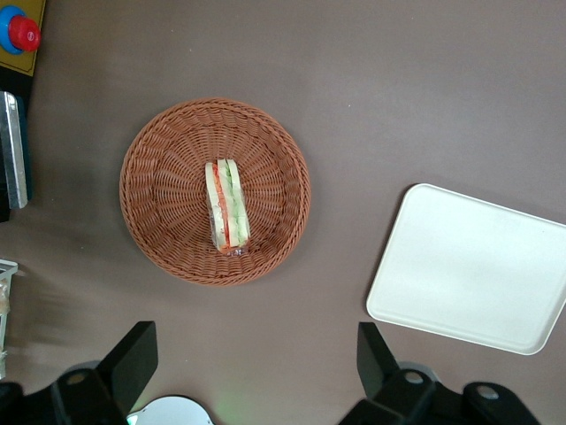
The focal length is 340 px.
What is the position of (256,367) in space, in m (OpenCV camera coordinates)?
(-0.057, 0.288, 0.658)

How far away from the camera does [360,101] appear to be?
22.28 inches

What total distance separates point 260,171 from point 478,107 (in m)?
0.385

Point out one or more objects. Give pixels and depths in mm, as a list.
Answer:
- sandwich (227, 204): 499 mm
- tray (468, 266): 634 mm
- basket (159, 213): 575 mm

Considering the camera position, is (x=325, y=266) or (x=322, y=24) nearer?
(x=322, y=24)

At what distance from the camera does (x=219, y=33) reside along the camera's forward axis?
534mm

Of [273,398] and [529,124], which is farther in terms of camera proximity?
[273,398]

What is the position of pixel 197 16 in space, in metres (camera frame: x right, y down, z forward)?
(-0.136, -0.310, 0.527)

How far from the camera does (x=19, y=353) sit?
62.6 centimetres

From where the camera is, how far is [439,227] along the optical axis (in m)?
0.615

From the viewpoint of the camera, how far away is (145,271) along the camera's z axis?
60.8cm

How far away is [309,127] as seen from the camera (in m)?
0.571

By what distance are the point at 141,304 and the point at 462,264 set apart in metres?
0.595

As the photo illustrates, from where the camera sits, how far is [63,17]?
1.700 feet

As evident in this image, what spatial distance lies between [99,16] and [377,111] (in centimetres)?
45.8

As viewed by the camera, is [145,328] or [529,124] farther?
[529,124]

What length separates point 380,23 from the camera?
0.543m

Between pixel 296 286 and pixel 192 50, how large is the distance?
432 millimetres
